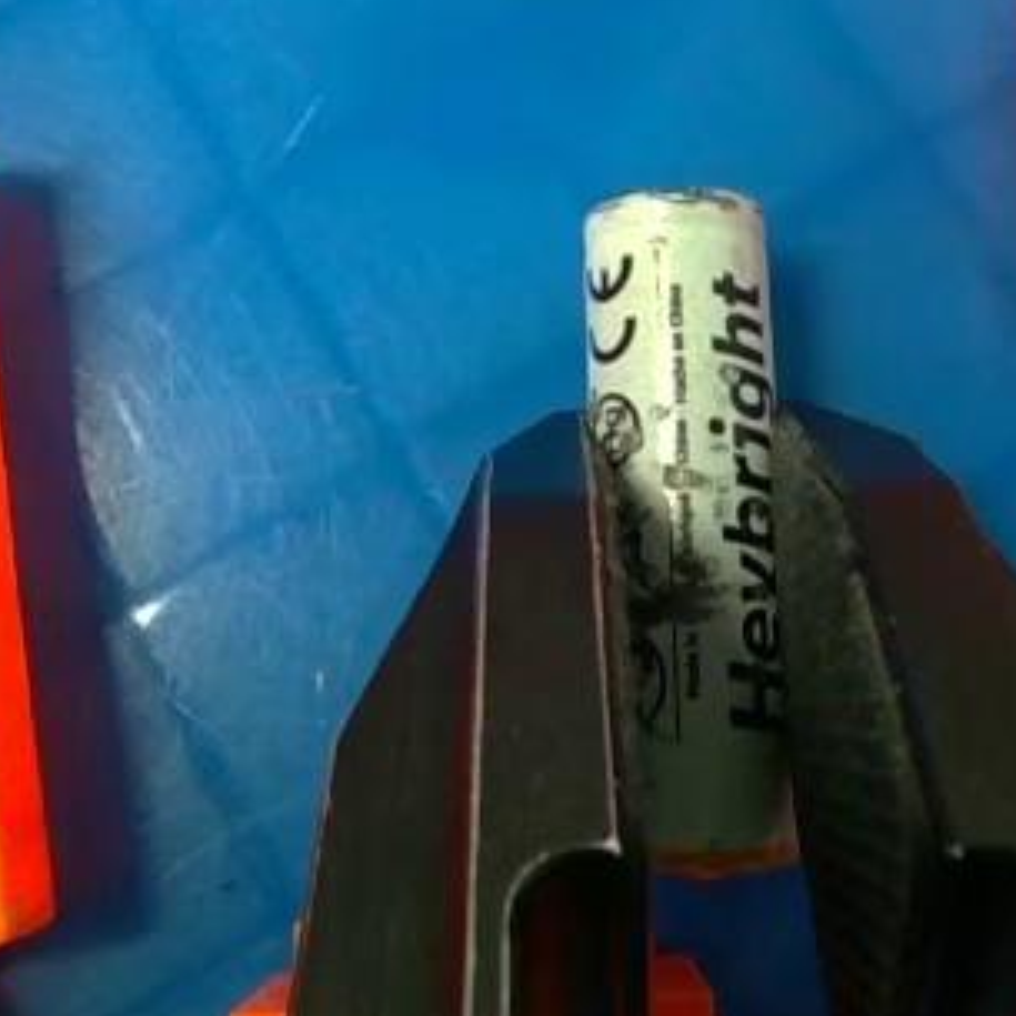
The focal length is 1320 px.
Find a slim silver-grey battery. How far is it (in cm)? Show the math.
Pixel: (677, 264)
Opposite edges: (673, 195), (698, 871)
Apparent span = sqrt((698 - 673)^2 + (871 - 195)^2) = 676 px
Real span: about 4.9 cm
Depth = focal length * real span / apparent span = 1320 * 4.9 / 676 = 9.6 cm
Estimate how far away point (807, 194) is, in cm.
11.7
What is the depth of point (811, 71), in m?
0.12
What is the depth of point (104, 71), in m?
0.12
